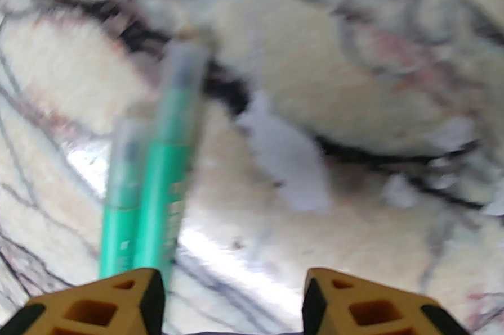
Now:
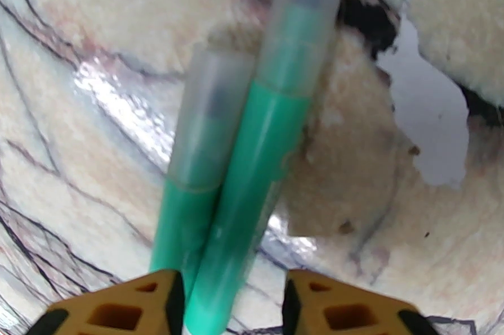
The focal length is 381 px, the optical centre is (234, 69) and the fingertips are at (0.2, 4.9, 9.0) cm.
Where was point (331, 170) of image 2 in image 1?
[216, 200]
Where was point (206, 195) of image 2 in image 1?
[129, 214]
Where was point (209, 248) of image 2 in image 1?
[135, 258]
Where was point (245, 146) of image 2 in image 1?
[149, 181]
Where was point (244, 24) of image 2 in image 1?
[146, 100]
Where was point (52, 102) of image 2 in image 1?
[32, 154]
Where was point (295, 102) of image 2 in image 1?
[176, 150]
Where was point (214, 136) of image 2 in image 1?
[131, 174]
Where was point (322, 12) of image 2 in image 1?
[188, 90]
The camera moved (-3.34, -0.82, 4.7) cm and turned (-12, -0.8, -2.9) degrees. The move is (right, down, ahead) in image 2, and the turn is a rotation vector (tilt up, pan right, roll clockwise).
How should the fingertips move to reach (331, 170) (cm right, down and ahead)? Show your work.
Match in image 1: (216, 200)
Lens distortion: small
Corrected for the turn = (216, 200) rotated by (12, 0.8, 2.9) degrees = (218, 115)
Disparity in x = 218 − 331 = -113 px
Pixels from centre = 218 − 234 = -16 px
Depth = (focal length × move right − pixels from centre × move ahead) / disparity = (381 × (-3.34) − (-16) × 4.7) / (-113) = (-1272.54 − (-75.2)) / (-113) = -1197.34 / (-113) = 10.6 cm
Right of the camera ≈ 2.8 cm
Down from the camera ≈ 2.9 cm
Offset = (right, down, depth) − fingertips = (2.8, 2.9, 10.6) − (0.2, 4.9, 9.0) = (2.6, -2.0, 1.6) cm
Would the fingertips close on that exact spot? no
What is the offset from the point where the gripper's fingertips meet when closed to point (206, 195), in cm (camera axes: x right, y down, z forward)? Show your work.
Match in image 1: (129, 214)
Lens distortion: too large to triangulate
Depth ≈ 9.3 cm
Right of the camera = (x − centre x) × depth / focal length = (206 − 234) × 9.3 / 381 = -0.7 cm
Down from the camera = (y − centre y) × depth / focal length = (195 − 69) × 9.3 / 381 = 3.1 cm
Offset = (right, down, depth) − fingertips = (-0.7, 3.1, 9.3) − (0.2, 4.9, 9.0) = (-0.9, -1.8, 0.3) cm
Would the fingertips close on that exact spot? maybe
